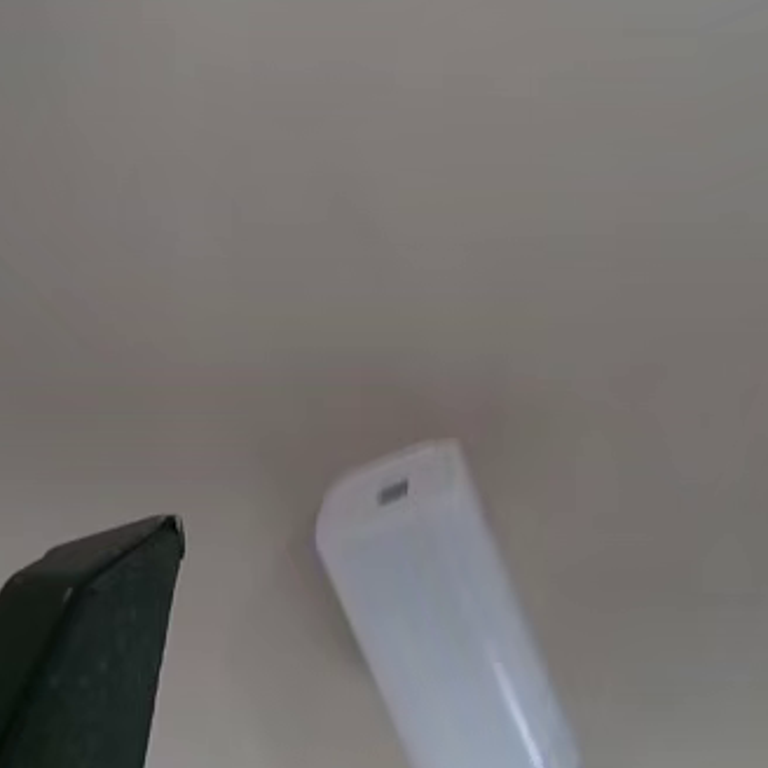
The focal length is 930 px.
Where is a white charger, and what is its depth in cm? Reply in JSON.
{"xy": [446, 638], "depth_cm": 12.1}
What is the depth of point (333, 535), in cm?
12.2
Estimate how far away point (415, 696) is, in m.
0.123
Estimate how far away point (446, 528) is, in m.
0.117
